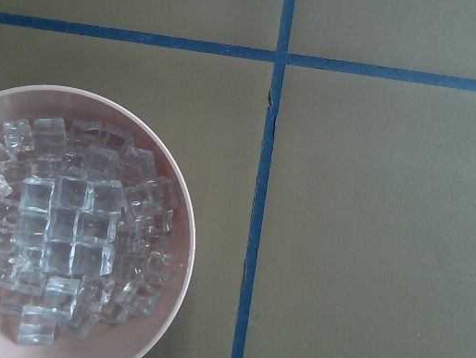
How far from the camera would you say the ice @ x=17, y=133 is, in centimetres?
The ice @ x=17, y=133 sits about 32.5 cm away.
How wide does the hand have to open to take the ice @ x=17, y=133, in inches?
About 0.8 in.
